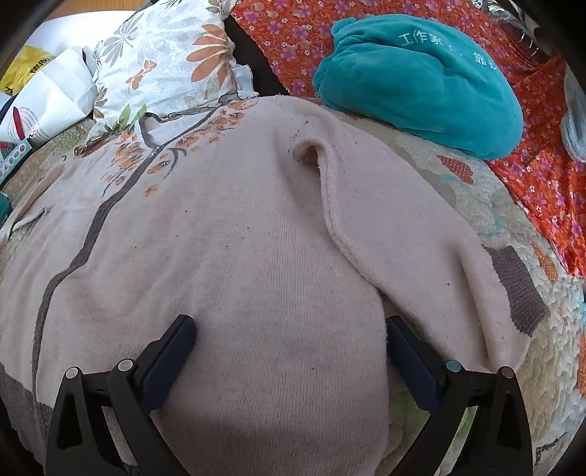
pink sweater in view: Yes.
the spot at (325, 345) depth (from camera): 9 cm.
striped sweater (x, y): Not in the image.
